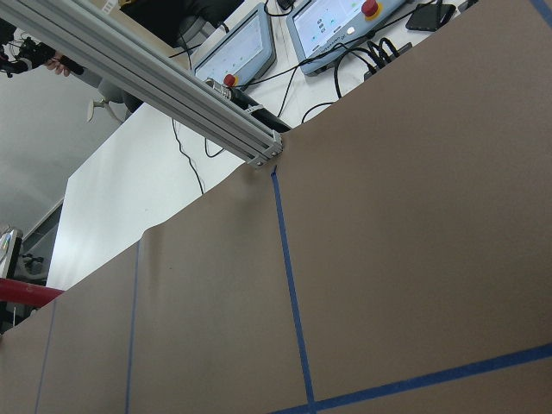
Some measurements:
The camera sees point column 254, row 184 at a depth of 66.9 centimeters.
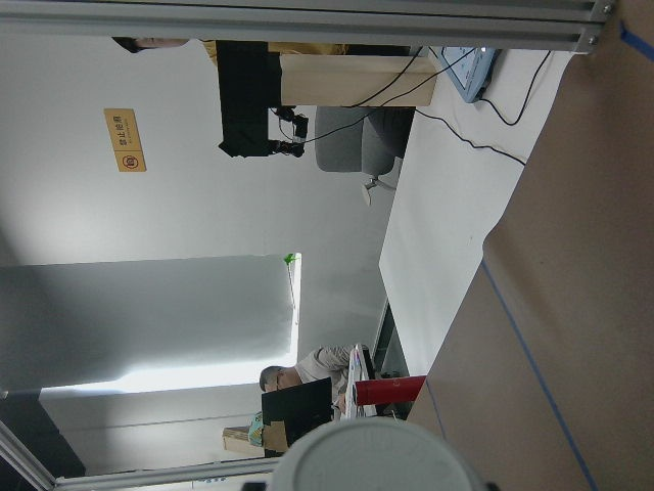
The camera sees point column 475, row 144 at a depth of 101.2 centimeters.
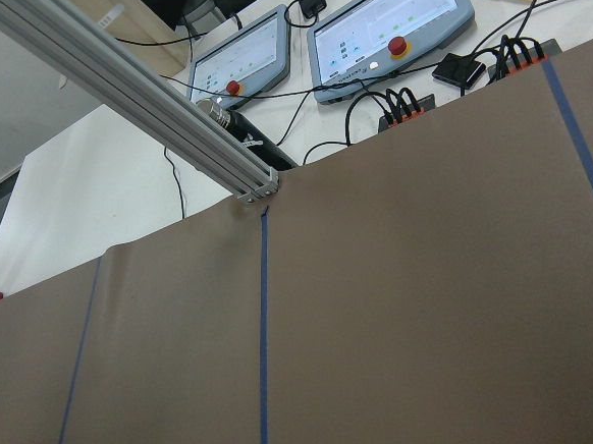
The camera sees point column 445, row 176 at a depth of 53.7 centimeters.
